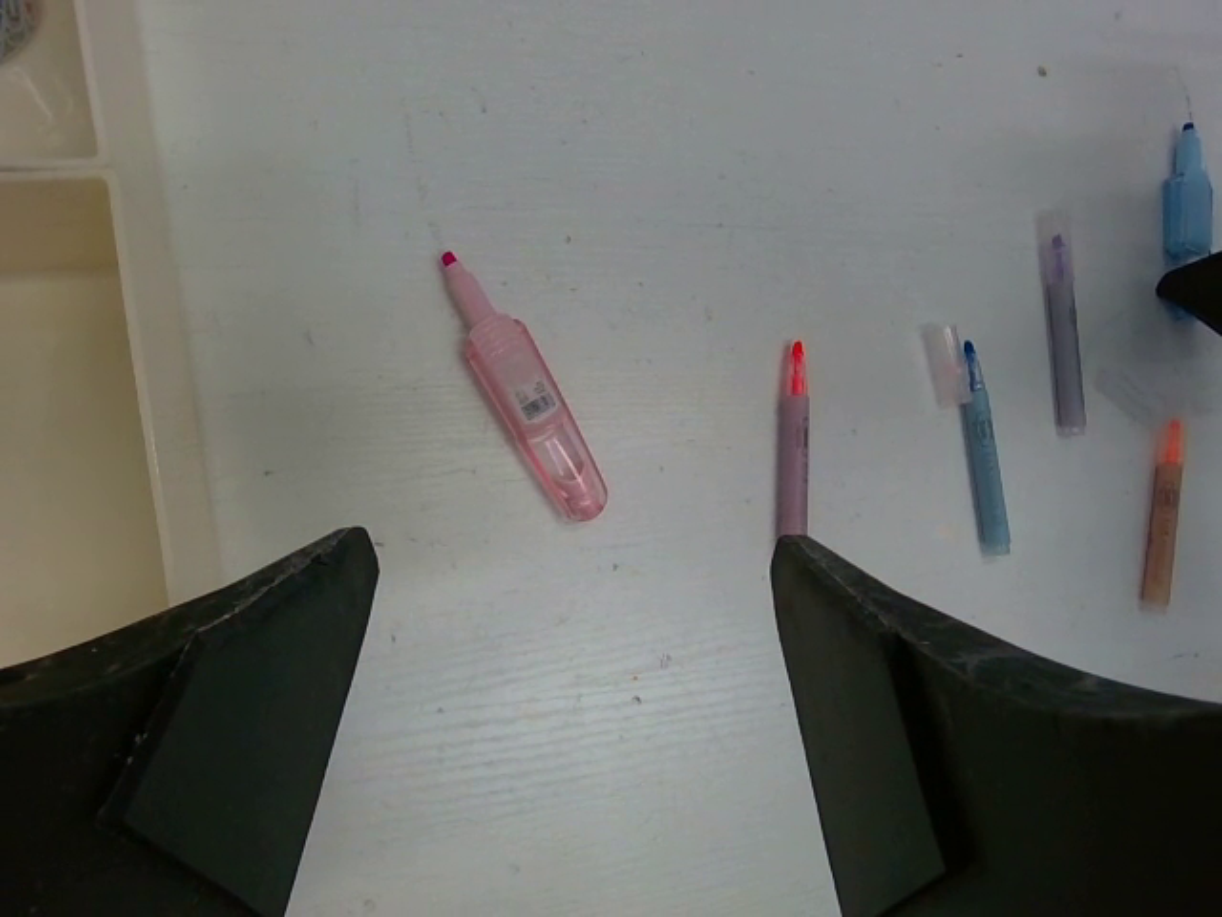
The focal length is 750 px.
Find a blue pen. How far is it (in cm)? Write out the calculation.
Position in the image: (978, 415)
Edge pixels: (967, 343), (997, 555)
Size in the image = √((997 − 967)² + (555 − 343)²) = 214 px
Physical size ≈ 10.6 cm
Depth = focal length × physical size / size in the image = 750 × 10.6 / 214 = 37.1 cm
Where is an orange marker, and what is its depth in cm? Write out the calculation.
Position in the image: (1169, 472)
Edge pixels: (1154, 606), (1175, 418)
Size in the image = √((1175 − 1154)² + (606 − 418)²) = 189 px
Physical size ≈ 10.4 cm
Depth = focal length × physical size / size in the image = 750 × 10.4 / 189 = 41.3 cm
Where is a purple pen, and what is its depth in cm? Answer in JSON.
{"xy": [795, 402], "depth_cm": 33.4}
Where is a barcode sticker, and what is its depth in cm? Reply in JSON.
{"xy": [537, 400], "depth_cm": 29.3}
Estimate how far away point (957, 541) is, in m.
0.36
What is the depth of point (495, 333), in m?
0.29
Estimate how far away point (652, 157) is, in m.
0.33
